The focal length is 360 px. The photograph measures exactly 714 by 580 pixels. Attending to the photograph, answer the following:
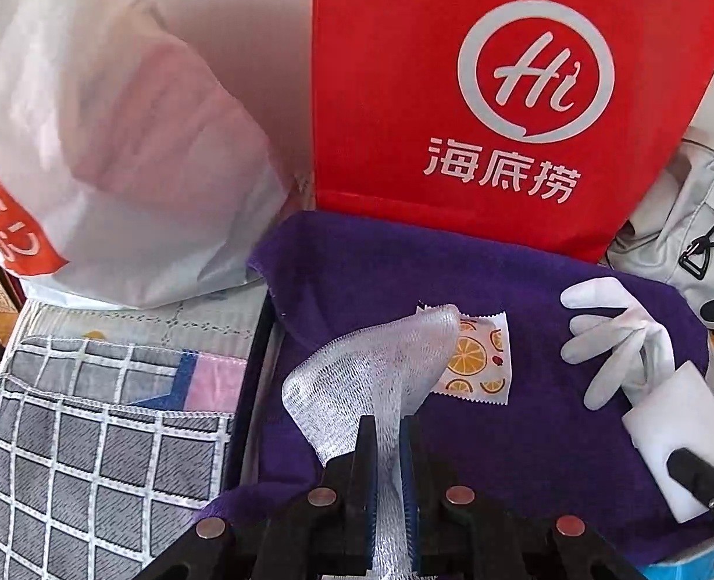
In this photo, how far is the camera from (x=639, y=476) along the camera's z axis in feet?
0.521

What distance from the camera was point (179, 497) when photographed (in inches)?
5.98

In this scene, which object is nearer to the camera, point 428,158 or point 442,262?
point 428,158

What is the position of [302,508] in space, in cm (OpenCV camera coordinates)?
(-1.2, 4.6, 6.5)

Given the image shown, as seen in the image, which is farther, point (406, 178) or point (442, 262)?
point (442, 262)

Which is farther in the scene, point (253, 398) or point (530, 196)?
point (530, 196)

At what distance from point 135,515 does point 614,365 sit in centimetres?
30.1

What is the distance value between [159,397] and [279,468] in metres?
0.091

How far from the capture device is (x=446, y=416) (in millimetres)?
187

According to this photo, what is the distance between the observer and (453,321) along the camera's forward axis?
15.9cm

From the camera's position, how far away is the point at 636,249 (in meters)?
0.248

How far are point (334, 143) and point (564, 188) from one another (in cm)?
14.4

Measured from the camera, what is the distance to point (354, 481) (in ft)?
0.250

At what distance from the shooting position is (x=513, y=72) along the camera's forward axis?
14.2 cm

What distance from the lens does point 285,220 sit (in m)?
0.224

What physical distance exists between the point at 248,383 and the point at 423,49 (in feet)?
0.608

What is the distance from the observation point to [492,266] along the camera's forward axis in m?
0.231

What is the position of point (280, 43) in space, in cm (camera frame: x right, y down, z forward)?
(-6.0, -18.7, 21.8)

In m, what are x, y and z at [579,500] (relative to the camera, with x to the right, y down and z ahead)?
(0.132, 0.122, 0.154)

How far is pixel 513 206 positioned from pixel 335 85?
13.2cm

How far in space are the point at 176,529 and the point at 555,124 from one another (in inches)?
11.82
